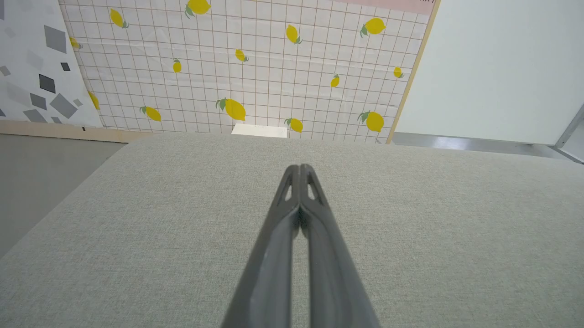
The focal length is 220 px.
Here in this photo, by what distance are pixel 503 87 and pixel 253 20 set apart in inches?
48.34

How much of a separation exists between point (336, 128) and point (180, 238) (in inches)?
32.93

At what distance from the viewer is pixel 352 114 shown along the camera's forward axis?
0.942 meters

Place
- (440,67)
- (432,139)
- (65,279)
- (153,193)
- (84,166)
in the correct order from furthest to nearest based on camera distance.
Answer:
1. (432,139)
2. (440,67)
3. (84,166)
4. (153,193)
5. (65,279)

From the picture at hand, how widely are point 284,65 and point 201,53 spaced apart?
0.304 metres

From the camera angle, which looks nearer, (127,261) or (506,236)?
(127,261)

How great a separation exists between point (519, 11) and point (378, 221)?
4.127 ft

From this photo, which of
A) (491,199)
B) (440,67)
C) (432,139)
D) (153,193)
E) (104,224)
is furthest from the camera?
(432,139)

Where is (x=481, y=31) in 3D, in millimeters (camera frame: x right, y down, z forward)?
(824, -537, 918)

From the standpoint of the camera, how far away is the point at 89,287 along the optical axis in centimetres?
18.4

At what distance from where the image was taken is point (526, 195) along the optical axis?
1.118ft

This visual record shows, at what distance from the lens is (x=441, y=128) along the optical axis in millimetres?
1179

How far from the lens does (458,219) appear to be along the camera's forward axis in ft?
0.926

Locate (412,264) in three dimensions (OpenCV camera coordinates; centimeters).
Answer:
(12.6, 11.4, 22.5)

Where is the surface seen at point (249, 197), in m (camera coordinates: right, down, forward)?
(-0.053, 0.055, 0.290)

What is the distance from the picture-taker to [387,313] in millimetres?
187

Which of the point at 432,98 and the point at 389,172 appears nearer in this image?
the point at 389,172

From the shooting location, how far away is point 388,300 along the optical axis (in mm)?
195

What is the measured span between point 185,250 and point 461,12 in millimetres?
1249

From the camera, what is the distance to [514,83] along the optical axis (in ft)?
3.434

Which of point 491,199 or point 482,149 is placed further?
point 482,149

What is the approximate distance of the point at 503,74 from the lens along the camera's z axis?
1.019 meters

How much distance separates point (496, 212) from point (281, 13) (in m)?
0.778
